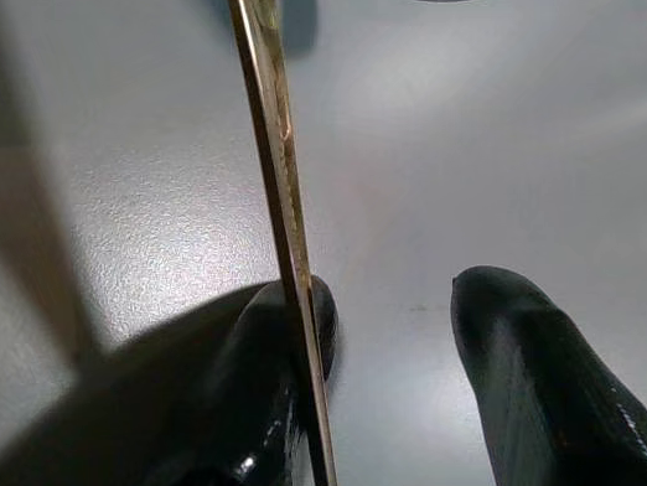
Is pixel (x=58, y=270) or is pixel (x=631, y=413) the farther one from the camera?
pixel (x=58, y=270)
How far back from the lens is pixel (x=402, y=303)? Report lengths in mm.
about 125 mm
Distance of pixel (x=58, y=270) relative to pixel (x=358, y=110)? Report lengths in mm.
about 79 mm
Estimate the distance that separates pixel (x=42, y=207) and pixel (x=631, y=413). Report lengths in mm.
about 86 mm
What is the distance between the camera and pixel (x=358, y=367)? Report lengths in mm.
about 112 mm
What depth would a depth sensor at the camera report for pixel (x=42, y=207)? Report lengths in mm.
about 78 mm
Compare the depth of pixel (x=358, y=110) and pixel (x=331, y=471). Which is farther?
pixel (x=358, y=110)
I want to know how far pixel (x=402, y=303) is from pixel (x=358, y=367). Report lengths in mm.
about 22 mm
